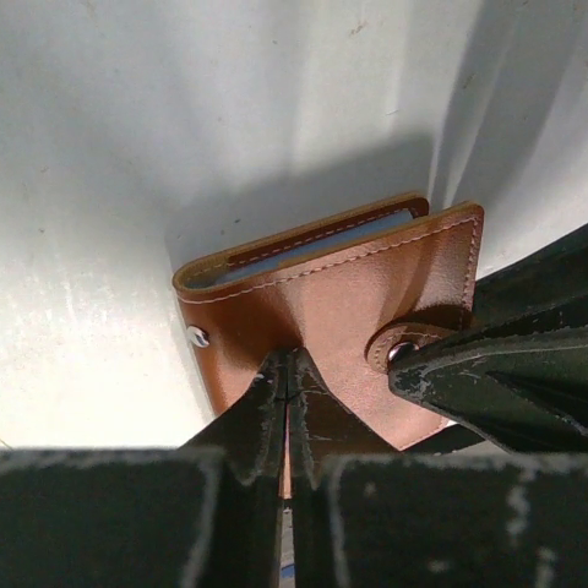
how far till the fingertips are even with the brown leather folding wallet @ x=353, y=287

0.5 inches

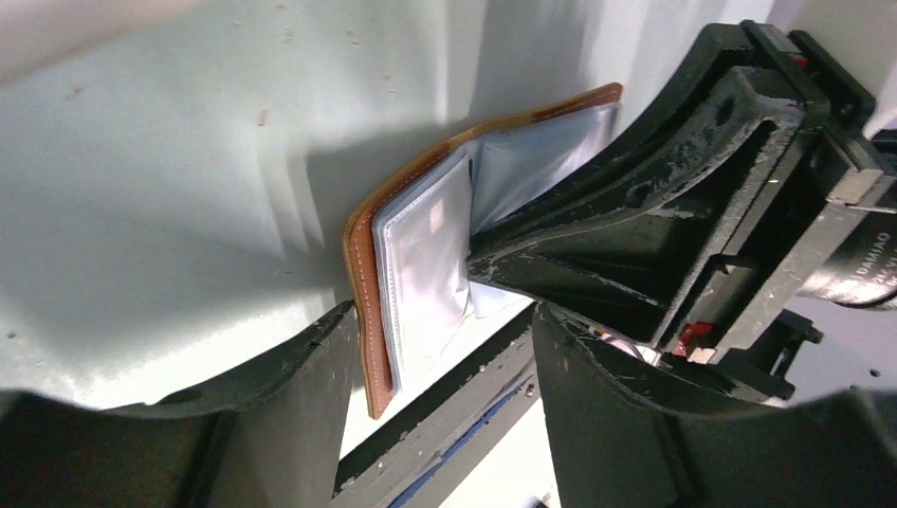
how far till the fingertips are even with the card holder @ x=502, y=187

2.3 inches

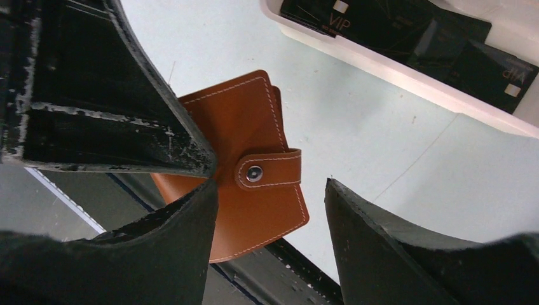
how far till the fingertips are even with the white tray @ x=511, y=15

6.0 inches

